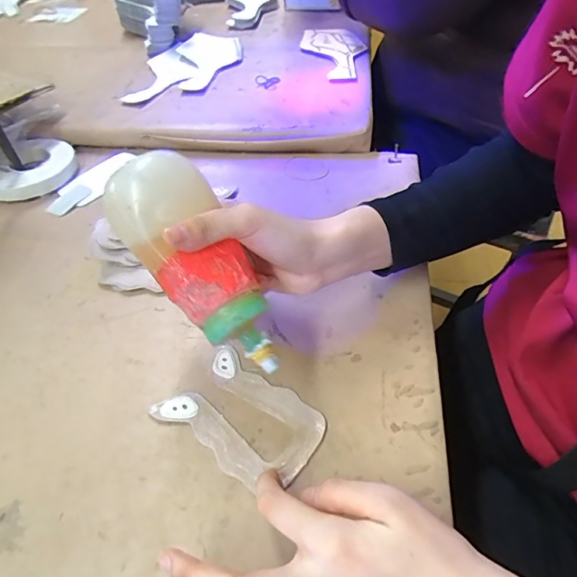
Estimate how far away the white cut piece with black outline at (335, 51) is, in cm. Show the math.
Edges: (300, 49), (368, 49)
Real span ≈ 10.0 cm
Span in the image = 368 - 300 = 68 px
Focal length ≈ 450 px
Depth = focal length · real span / span in the image = 450 · 10.0 / 68 = 66.2 cm
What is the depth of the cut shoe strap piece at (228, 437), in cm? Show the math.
Edges: (171, 397), (288, 486)
Real span ≈ 10.5 cm
Span in the image = √((288 - 171)² + (486 - 397)²) = 147 px
Depth = focal length · real span / span in the image = 450 · 10.5 / 147 = 32.1 cm
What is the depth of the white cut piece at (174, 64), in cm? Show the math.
Edges: (123, 104), (238, 38)
Real span ≈ 19.5 cm
Span in the image = √((238 - 123)² + (104 - 38)²) = 133 px
Depth = focal length · real span / span in the image = 450 · 19.5 / 133 = 66.0 cm
